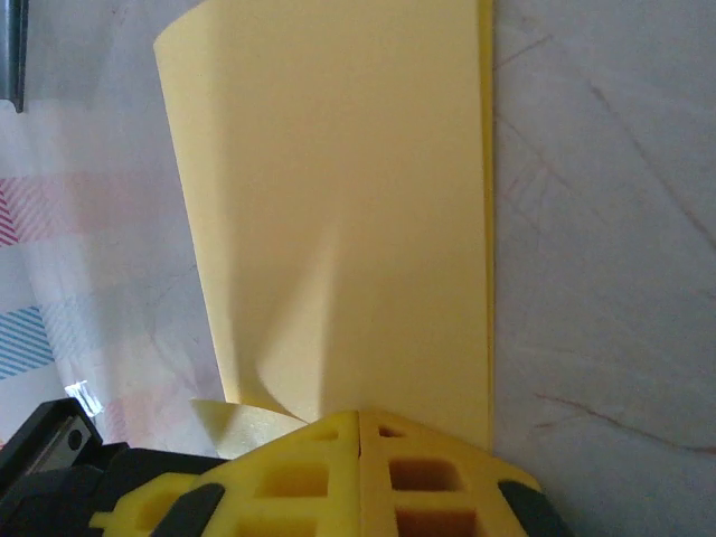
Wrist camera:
What is the lateral distance, with direction, from the gripper tips to the yellow paper at <327, 118> (mm)?
Answer: The left/right displacement of the yellow paper at <327, 118> relative to the tool tip is 6 mm left.
How deep is the yellow paper at <327, 118> relative to the fingertips, in the gripper's pointing direction (mm)?
Answer: Only counting the approach direction, the yellow paper at <327, 118> is forward of the fingertip plane by 15 mm.
